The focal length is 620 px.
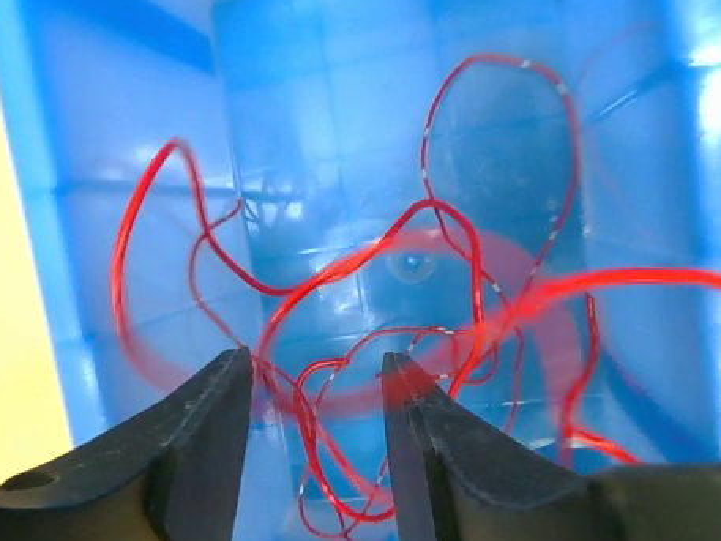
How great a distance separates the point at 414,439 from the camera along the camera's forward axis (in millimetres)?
92

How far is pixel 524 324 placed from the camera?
9.01 inches

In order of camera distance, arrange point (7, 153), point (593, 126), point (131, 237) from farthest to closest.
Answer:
point (7, 153), point (593, 126), point (131, 237)

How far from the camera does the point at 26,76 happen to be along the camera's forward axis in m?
0.138

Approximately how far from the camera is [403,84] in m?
0.227

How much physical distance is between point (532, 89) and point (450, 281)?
7.3 centimetres

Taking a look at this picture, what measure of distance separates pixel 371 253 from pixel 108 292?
0.346 feet

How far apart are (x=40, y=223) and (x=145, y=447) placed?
0.258ft

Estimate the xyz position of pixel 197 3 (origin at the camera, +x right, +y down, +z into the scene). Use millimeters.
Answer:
(-59, -96, 223)

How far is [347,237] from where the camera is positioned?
0.775ft

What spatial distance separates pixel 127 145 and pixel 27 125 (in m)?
0.038

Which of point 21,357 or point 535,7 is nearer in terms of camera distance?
point 535,7

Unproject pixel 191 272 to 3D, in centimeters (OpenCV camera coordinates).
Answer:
(-5.6, 0.1, 20.3)

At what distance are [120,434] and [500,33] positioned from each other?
0.187m

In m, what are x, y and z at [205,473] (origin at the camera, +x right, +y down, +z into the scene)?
(-0.026, 0.034, 0.100)

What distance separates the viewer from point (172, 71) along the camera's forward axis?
0.206 m

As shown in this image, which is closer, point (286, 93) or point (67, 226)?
point (67, 226)

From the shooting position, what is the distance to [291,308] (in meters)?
0.242

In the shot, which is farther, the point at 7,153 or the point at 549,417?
the point at 7,153

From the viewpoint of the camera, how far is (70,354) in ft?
0.467

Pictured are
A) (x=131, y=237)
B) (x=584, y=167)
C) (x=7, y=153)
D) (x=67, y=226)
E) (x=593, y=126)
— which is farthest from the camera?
(x=7, y=153)

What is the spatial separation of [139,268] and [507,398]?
141 millimetres

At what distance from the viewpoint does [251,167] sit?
240 mm
